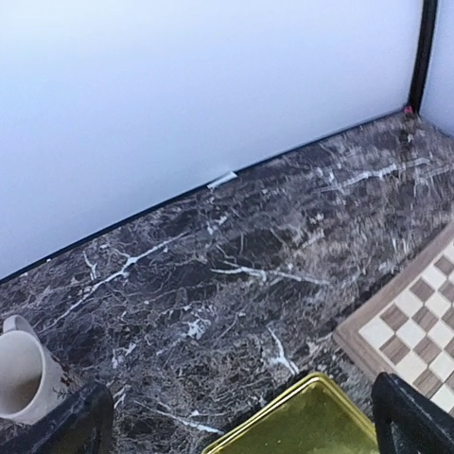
In the end effector's own frame, reaching the gold tray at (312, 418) takes a move of 8.2 centimeters right, 23.4 centimeters down and 13.8 centimeters forward.
